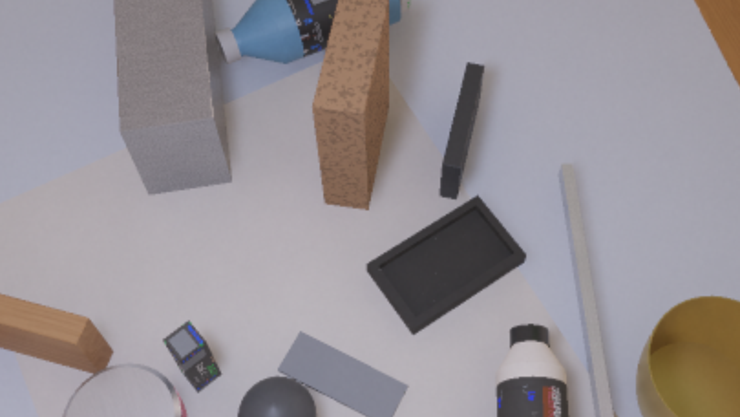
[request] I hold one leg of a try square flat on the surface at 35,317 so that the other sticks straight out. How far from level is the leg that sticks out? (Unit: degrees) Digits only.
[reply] 90
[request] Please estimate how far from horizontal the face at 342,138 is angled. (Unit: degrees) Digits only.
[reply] 90
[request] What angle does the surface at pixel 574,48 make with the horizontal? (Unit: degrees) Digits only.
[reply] 0
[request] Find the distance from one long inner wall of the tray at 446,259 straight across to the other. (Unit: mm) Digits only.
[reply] 53
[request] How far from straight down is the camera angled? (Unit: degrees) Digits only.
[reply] 27
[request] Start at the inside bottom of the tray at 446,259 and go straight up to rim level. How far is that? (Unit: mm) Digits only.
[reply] 8
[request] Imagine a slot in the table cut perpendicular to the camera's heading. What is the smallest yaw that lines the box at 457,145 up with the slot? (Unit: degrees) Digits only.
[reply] 76
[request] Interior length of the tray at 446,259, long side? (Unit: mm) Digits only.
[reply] 98
